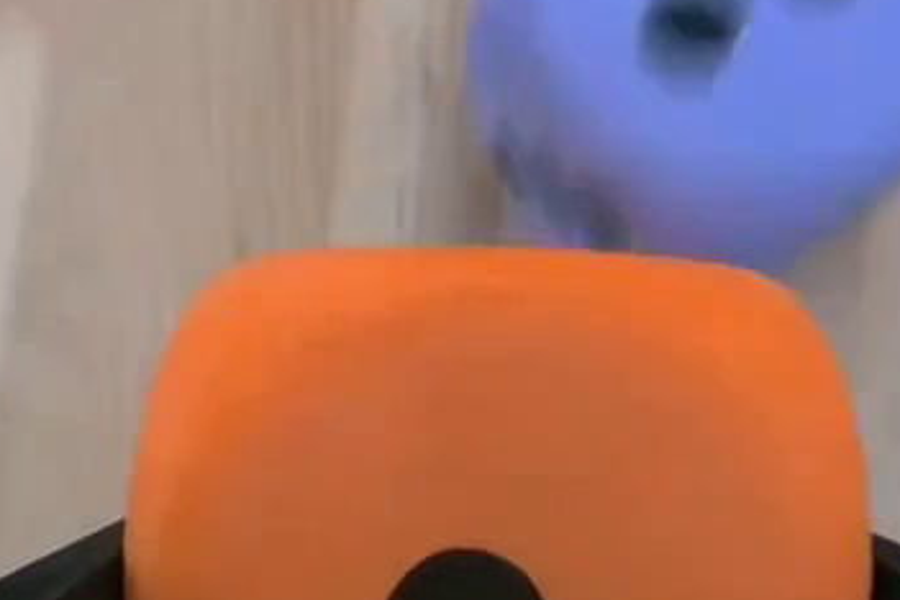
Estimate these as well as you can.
The die at x=496, y=550 sits 0.08 m from the camera.
